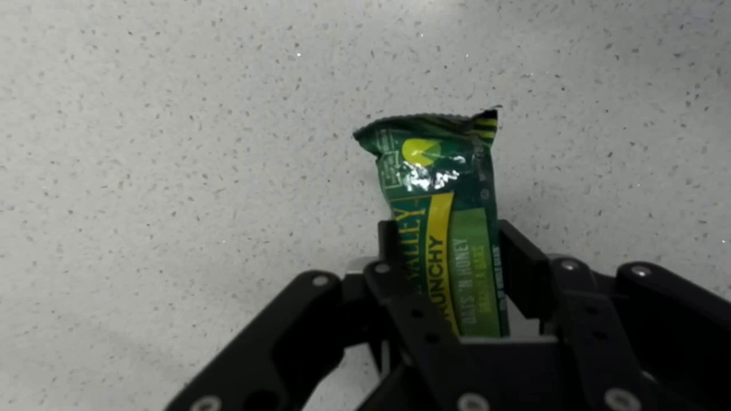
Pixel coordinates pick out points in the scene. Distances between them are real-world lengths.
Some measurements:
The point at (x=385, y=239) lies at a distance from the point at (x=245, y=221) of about 0.111 m.
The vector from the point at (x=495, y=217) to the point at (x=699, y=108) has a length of 0.128 m.
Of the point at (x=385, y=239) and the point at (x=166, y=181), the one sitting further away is the point at (x=166, y=181).
